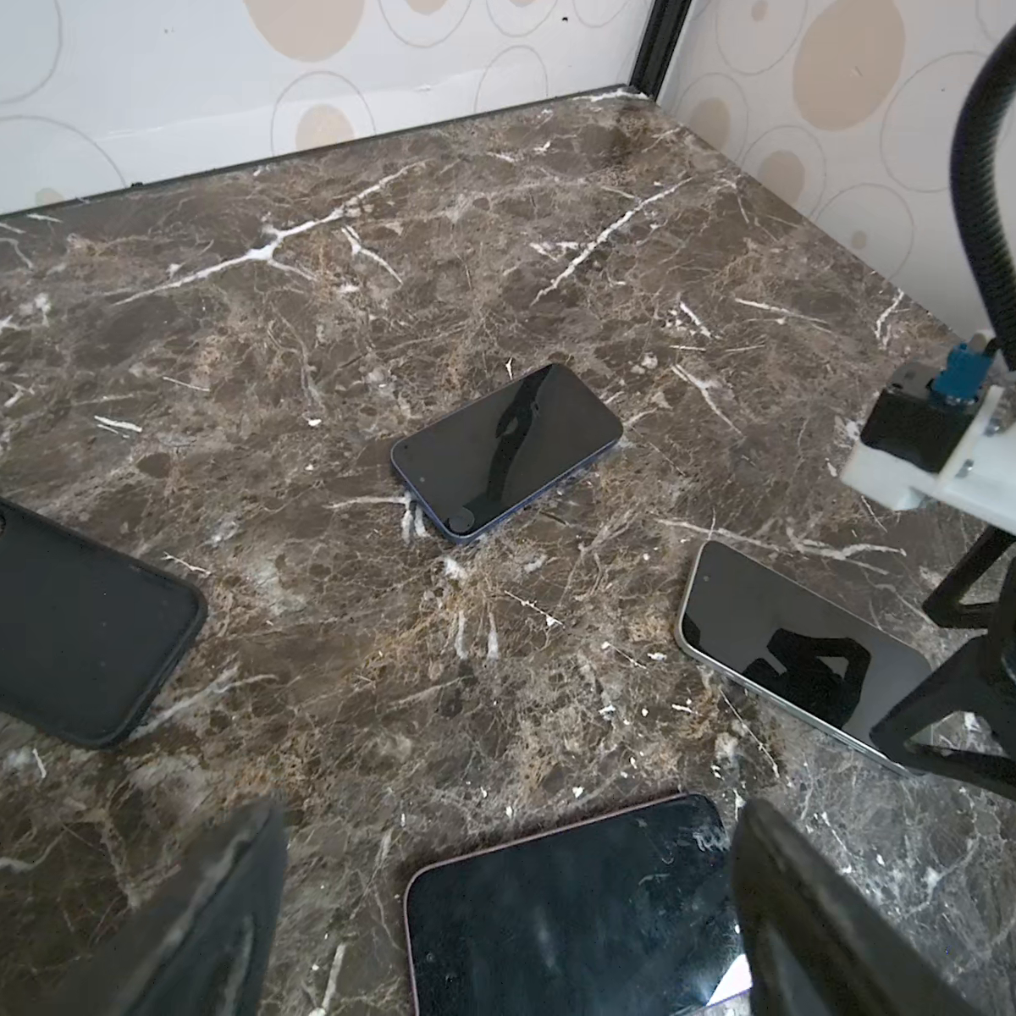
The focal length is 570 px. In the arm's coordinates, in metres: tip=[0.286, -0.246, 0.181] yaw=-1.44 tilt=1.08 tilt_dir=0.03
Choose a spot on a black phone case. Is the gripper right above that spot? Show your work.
Black phone case: at (41, 622)
Spot straight below the gripper: (428, 891)
Error right in the picture ≈ -0.181 m
Error up in the picture ≈ 0.098 m
Picture right, in the arm's axes = (cos(yaw), sin(yaw)) = (cos(-1.44), sin(-1.44)) = (0.130, -0.991)
Picture up, in the arm's axes = (-sin(yaw), cos(yaw)) = (0.991, 0.130)
Move = error right × picture right + error up × picture up = -0.181 × (0.130, -0.991) + 0.098 × (0.991, 0.130) = (0.074, 0.192) m
Goal = tip + move = (0.286, -0.246) + (0.074, 0.192) = (0.360, -0.054) m
Length of the move = √(0.074² + 0.192²) = 0.206 m
Lined up (within 0.02 m)? 0.206 ≥ 0.02, so no
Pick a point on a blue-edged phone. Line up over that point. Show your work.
Blue-edged phone: at (488, 456)
Spot straight below the gripper: (428, 891)
Error right in the picture ≈ 0.022 m
Error up in the picture ≈ 0.207 m
Picture right, in the arm's axes = (cos(yaw), sin(yaw)) = (cos(-1.44), sin(-1.44)) = (0.130, -0.991)
Picture up, in the arm's axes = (-sin(yaw), cos(yaw)) = (0.991, 0.130)
Move = error right × picture right + error up × picture up = 0.022 × (0.130, -0.991) + 0.207 × (0.991, 0.130) = (0.208, 0.005) m
Goal = tip + move = (0.286, -0.246) + (0.208, 0.005) = (0.494, -0.241) m
Length of the move = √(0.208² + 0.005²) = 0.208 m
Lined up already (within 0.02 m)? 0.208 ≥ 0.02, so no
